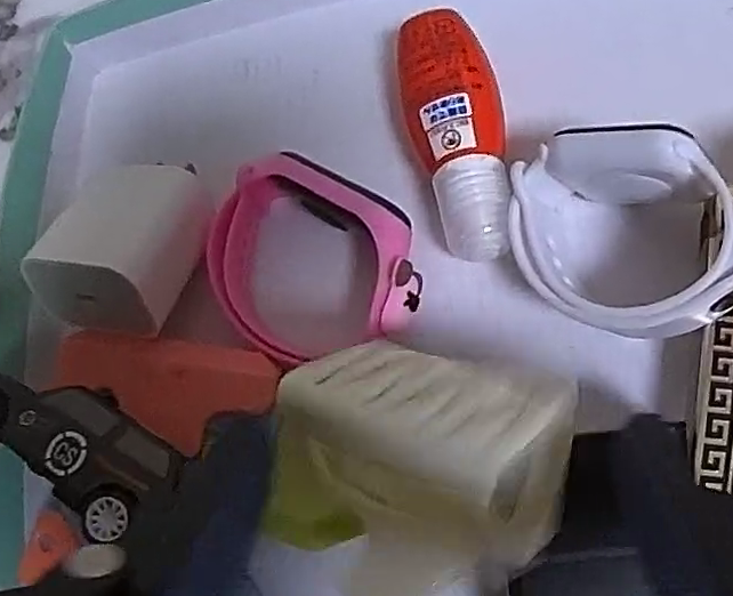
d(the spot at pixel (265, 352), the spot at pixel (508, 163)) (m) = 0.084
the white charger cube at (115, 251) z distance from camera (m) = 0.169
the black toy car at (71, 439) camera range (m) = 0.146
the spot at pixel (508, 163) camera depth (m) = 0.191
